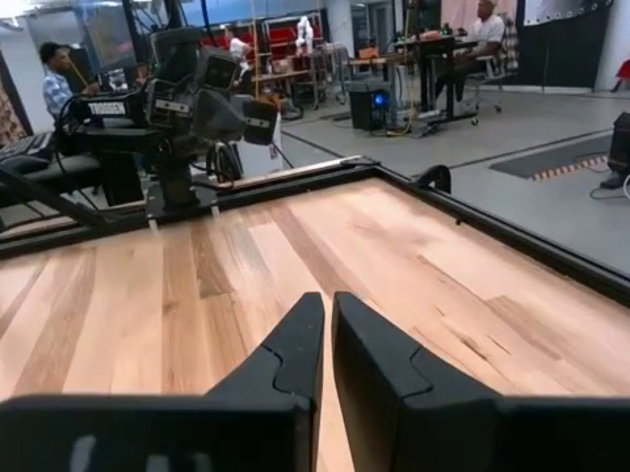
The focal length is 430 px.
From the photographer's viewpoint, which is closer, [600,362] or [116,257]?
[600,362]

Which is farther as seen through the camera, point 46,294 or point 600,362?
point 46,294

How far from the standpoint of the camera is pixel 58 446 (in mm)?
33

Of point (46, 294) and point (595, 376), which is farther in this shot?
point (46, 294)

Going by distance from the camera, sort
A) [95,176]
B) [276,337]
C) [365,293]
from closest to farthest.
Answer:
[276,337], [365,293], [95,176]

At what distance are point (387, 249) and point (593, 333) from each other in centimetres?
26.0

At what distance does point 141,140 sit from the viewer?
0.697 m

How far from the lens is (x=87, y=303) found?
1.770ft

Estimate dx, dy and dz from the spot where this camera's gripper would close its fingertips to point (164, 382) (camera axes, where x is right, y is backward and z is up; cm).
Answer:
(-14.5, -28.2, -12.0)

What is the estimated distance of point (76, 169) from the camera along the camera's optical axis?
0.966m

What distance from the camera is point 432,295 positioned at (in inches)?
18.85

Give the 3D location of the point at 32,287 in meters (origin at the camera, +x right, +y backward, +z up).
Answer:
(-0.421, -0.596, -0.077)

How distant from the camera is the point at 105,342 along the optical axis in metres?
0.458

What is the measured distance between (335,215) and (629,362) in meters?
0.452

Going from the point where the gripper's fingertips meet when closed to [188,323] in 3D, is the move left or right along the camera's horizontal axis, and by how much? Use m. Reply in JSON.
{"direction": "left", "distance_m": 0.148}

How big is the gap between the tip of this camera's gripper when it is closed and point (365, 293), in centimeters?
39.4

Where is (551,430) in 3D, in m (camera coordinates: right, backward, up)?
(0.019, -0.036, -0.016)

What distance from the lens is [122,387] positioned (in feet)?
1.277

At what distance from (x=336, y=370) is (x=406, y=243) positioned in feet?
1.723

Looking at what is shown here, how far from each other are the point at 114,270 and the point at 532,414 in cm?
67.1

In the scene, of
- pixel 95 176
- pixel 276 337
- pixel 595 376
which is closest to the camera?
pixel 276 337

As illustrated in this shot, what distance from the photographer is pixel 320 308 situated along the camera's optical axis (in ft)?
0.315

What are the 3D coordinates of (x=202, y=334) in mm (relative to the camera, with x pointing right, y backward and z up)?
(-123, -454, -108)

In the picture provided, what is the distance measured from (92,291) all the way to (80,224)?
0.267 metres

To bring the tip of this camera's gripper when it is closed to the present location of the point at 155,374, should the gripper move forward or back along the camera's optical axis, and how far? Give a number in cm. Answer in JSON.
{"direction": "forward", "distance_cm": 29.3}

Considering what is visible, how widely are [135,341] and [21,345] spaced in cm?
14.5

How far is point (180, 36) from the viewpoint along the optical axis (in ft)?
1.963
